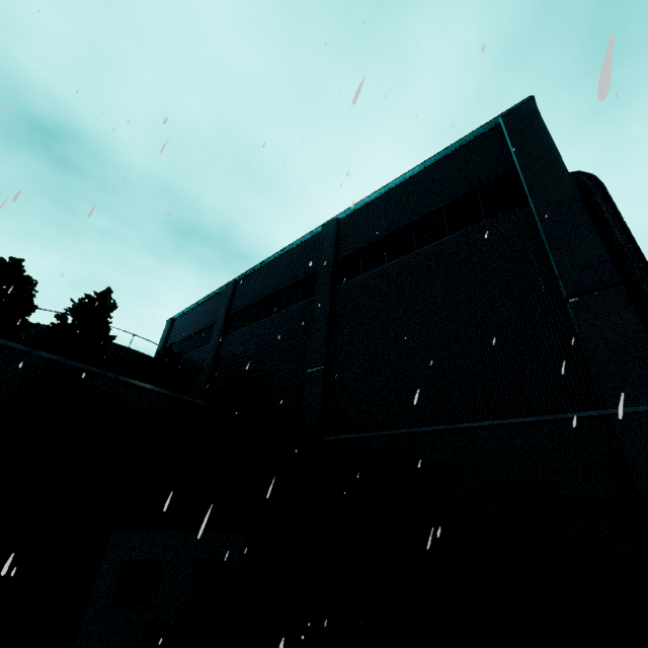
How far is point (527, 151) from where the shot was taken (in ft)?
31.4

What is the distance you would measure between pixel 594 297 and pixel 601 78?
7654mm

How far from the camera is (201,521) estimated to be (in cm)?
696

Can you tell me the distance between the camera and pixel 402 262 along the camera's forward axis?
37.0 ft

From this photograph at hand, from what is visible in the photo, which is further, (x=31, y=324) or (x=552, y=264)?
(x=31, y=324)

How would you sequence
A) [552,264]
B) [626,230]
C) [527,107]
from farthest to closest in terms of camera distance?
[626,230] → [527,107] → [552,264]

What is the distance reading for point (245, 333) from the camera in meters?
16.5

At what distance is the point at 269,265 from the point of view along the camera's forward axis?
1800 centimetres

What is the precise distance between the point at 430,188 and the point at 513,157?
280 cm

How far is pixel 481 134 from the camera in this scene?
11.4m

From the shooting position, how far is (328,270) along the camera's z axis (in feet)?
44.8

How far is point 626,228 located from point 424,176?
7033 millimetres

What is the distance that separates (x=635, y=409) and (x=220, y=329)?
1688cm

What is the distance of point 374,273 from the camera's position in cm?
1201

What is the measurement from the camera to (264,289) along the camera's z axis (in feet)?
56.4

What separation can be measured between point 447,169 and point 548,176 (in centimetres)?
384

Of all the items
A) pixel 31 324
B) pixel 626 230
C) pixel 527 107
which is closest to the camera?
pixel 527 107

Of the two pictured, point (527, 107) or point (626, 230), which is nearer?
point (527, 107)

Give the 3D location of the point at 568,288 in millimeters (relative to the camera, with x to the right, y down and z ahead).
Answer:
(5451, -801, 7223)

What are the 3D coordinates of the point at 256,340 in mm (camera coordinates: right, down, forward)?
(-3216, 798, 15477)

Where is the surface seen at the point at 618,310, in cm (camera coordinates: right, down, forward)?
(585, -27, 645)

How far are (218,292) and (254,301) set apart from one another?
5.05 m
